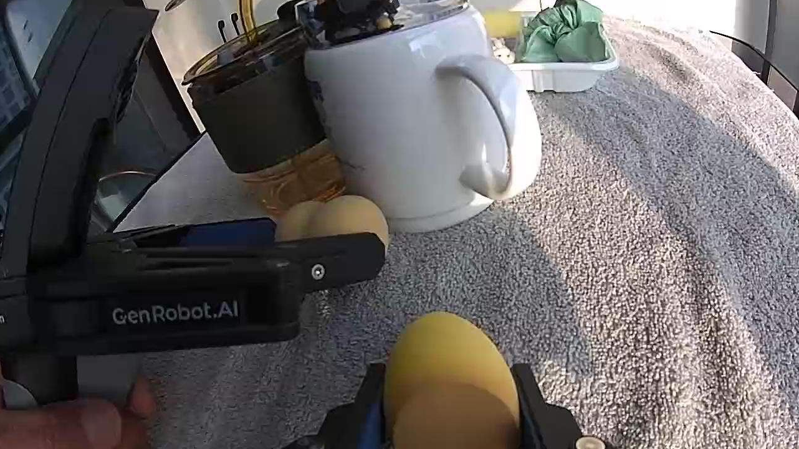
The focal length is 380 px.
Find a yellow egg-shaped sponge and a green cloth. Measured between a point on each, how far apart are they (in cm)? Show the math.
Yellow egg-shaped sponge: at (451, 400), depth ≈ 9.0 cm
Green cloth: at (565, 32), depth ≈ 27.0 cm
Difference in the image plane ≈ 26.2 cm
Depth difference = 27.0 − 9.0 = 18.0 cm
Straight-line distance = √(difference in the image plane² + depth difference²) = √(26.2² + 18.0²) = 31.8 cm
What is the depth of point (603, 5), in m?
0.518
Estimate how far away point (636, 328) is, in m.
0.130
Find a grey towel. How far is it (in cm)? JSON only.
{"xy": [690, 279], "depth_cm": 13.8}
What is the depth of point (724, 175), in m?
0.175
